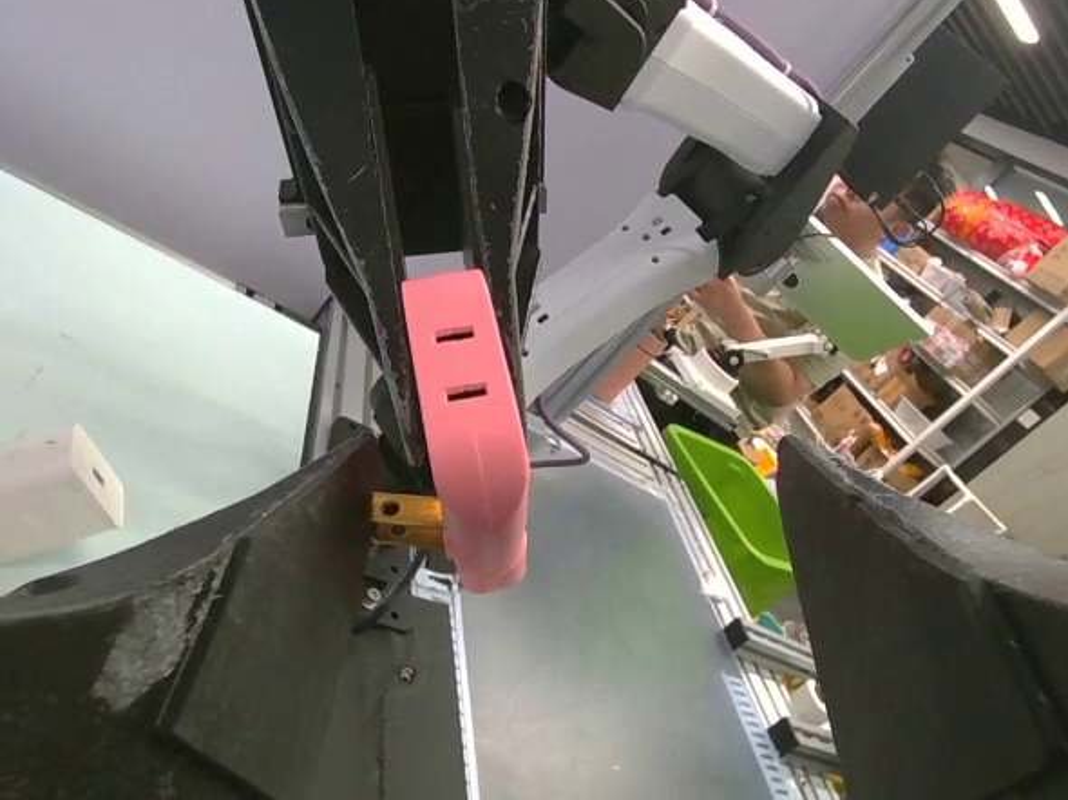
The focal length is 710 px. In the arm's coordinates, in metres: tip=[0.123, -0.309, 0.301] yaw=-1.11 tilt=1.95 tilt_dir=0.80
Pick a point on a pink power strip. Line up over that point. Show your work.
Pink power strip: at (476, 446)
Going straight down, the gripper lands: below the image
Offset right in the image ≈ -0.022 m
Offset up in the image ≈ -0.022 m, after correcting for the viewing angle (in raw pixels, the point is above the landing spot)
Image right, in the arm's axes = (cos(yaw), sin(yaw)) = (cos(-1.11), sin(-1.11)) = (0.445, -0.896)
Image up, in the arm's axes = (-sin(yaw), cos(yaw)) = (0.896, 0.445)
Move = offset right · image right + offset up · image up = -0.022 · (0.445, -0.896) + (-0.022) · (0.896, 0.445) = (-0.030, 0.010) m
Goal = tip + move = (0.123, -0.309) + (-0.030, 0.010) = (0.093, -0.299) m
Length of the move = √((-0.030)² + 0.010²) = 0.032 m
Lined up to begin with (within 0.02 m)? 0.032 ≥ 0.02, so no
